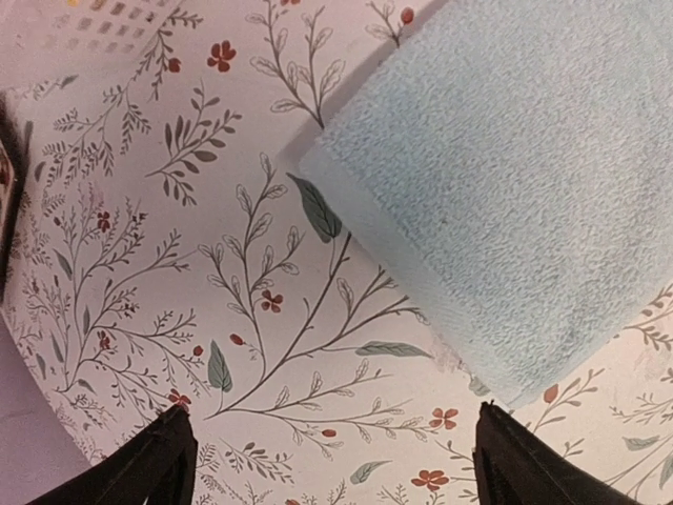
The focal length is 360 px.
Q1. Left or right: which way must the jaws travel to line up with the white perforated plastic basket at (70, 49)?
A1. My answer: left.

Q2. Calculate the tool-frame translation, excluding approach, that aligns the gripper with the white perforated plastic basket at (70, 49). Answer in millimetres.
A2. Go 116 millimetres to the left and 117 millimetres up.

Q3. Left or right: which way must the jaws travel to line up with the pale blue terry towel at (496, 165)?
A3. My answer: right.

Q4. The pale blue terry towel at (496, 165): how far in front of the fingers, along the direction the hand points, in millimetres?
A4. About 58 millimetres, forward only.

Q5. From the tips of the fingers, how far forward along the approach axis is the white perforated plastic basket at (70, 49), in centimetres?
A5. It's 7.5 centimetres.

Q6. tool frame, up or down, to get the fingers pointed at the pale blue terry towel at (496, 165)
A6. In the gripper's own frame, the vertical direction toward the pale blue terry towel at (496, 165) is up.

